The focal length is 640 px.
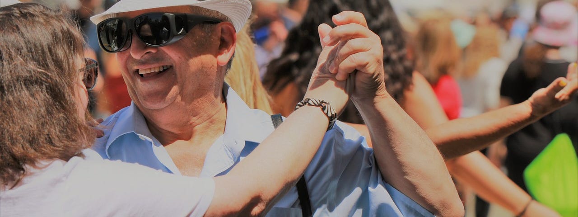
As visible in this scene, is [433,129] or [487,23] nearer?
[433,129]

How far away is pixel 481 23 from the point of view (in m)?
11.4

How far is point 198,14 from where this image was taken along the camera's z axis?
2188 mm

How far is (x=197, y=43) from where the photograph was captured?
2.21 metres

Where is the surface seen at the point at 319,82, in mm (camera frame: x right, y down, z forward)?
(97, -81, 2037)

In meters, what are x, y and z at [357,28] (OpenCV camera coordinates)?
(0.21, -0.24, 1.91)

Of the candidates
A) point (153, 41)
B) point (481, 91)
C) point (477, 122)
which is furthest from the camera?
point (481, 91)

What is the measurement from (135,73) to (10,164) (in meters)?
0.64

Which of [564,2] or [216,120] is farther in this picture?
[564,2]

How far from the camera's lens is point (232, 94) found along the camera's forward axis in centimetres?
238

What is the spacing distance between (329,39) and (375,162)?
17.2 inches

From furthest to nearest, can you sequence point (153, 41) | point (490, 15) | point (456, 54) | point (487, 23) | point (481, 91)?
point (490, 15), point (487, 23), point (481, 91), point (456, 54), point (153, 41)

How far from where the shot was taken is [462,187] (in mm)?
5645

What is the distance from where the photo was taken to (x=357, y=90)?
2010 millimetres

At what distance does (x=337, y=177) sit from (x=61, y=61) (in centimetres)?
92

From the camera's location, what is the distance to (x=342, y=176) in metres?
2.11

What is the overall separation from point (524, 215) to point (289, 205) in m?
1.51

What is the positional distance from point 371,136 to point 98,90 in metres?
3.79

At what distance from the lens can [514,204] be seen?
10.1 feet

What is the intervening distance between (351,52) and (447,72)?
3.79 metres

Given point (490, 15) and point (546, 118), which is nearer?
point (546, 118)

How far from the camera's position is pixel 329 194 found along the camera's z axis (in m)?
2.06

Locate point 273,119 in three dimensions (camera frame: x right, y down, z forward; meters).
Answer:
(-0.05, 0.04, 2.18)
